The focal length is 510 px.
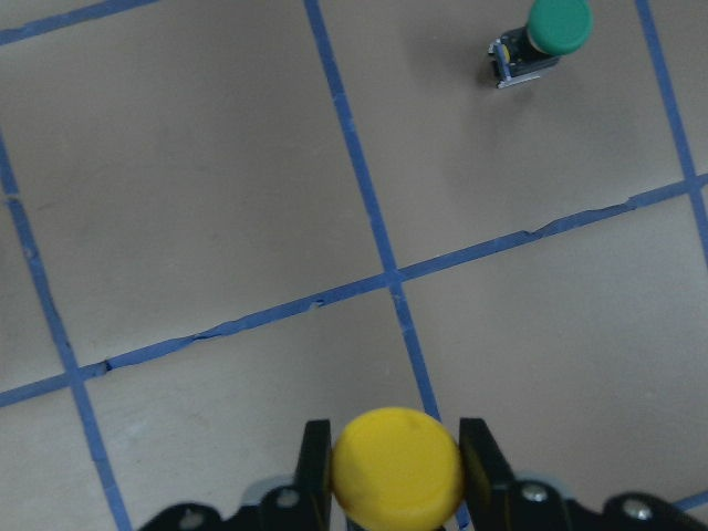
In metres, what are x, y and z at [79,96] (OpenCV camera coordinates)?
(-0.190, -0.117, 0.352)

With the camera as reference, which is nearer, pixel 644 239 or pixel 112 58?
pixel 112 58

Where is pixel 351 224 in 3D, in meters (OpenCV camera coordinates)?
(-0.003, -0.031, 0.367)

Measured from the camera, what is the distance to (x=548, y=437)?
0.385 m

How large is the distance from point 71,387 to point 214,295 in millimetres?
119

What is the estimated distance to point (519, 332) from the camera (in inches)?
14.94

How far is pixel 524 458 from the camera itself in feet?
1.261

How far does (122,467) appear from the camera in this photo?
36.7 centimetres

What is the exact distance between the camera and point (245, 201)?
14.25 inches

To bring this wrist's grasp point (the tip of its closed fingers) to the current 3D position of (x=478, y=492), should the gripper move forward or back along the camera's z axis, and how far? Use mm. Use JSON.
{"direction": "back", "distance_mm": 29}

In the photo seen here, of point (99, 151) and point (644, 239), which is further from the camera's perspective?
point (644, 239)

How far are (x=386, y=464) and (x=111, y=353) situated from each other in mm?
290

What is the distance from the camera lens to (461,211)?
1.221 ft

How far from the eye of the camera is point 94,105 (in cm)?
35.3

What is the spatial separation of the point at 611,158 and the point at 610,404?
18.4 centimetres

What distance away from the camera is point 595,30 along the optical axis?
1.218 ft

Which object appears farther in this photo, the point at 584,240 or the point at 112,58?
the point at 584,240

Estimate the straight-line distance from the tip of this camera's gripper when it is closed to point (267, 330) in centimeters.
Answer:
22.1

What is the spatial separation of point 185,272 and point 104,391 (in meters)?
0.102

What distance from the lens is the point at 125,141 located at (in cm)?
35.5

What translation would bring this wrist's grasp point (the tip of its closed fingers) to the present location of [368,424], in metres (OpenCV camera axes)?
(-0.008, -0.013, -0.014)

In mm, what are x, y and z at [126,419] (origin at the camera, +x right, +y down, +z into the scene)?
(-163, 109, 365)

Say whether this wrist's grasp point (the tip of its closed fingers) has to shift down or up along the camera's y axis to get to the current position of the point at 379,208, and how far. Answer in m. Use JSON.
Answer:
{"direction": "up", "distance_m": 0.100}

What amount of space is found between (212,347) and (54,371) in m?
0.111

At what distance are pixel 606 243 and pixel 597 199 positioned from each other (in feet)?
0.110
